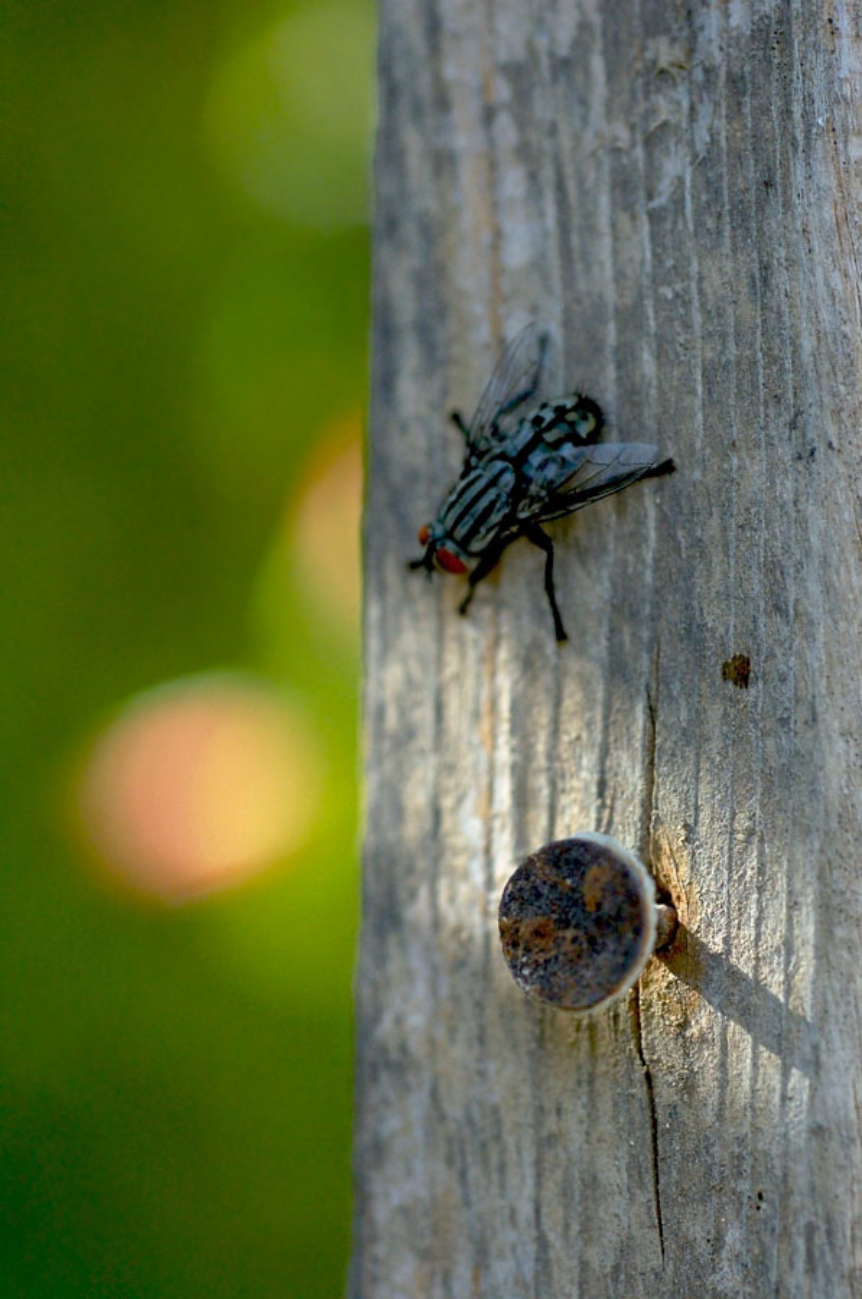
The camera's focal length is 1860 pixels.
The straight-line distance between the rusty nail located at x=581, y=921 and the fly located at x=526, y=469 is 3 cm.
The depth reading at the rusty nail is 8 cm.
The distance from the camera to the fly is 10 cm.
